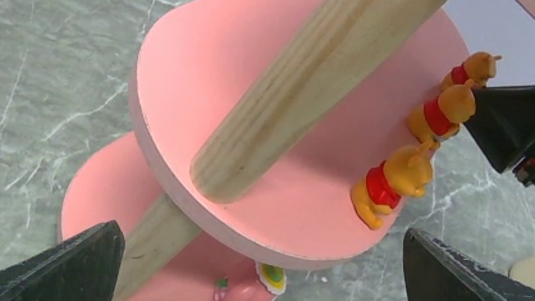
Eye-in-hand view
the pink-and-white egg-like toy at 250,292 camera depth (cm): 35.4
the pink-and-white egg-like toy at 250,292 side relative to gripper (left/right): left
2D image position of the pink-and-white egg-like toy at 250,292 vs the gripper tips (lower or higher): lower
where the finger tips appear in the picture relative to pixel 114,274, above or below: above
